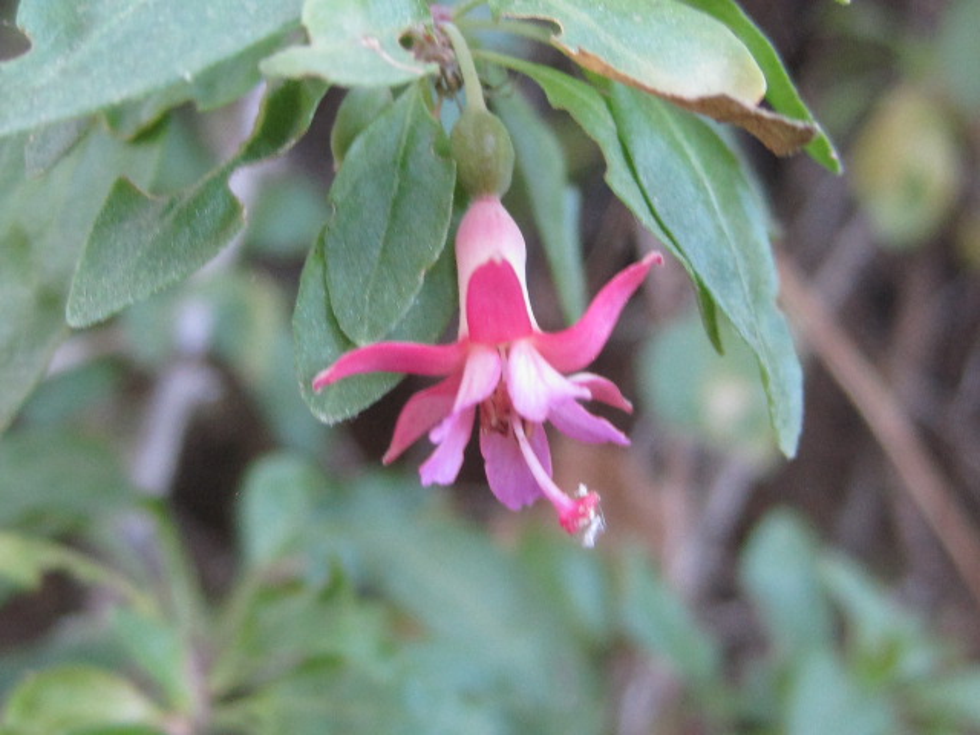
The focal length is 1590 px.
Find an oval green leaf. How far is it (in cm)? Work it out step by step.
Location: (388, 219)
Edge pixels: (357, 342), (418, 91)
Size in the image = sqrt((418 - 357)^2 + (342 - 91)^2) = 258 px
Physical size: about 1.6 cm
Distance from the camera = focal length * physical size / size in the image = 1590 * 1.6 / 258 = 9.9 cm
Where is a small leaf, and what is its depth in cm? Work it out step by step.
Location: (715, 235)
Edge pixels: (627, 88), (795, 449)
Size in the image = sqrt((795 - 627)^2 + (449 - 88)^2) = 398 px
Physical size: about 2.6 cm
Distance from the camera = focal length * physical size / size in the image = 1590 * 2.6 / 398 = 10.4 cm
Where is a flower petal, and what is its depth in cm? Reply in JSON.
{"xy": [395, 360], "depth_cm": 9.3}
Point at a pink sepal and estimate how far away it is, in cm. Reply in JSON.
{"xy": [594, 320], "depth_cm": 9.6}
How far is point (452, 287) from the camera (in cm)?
10.4
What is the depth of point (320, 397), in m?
0.096
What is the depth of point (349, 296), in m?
0.096
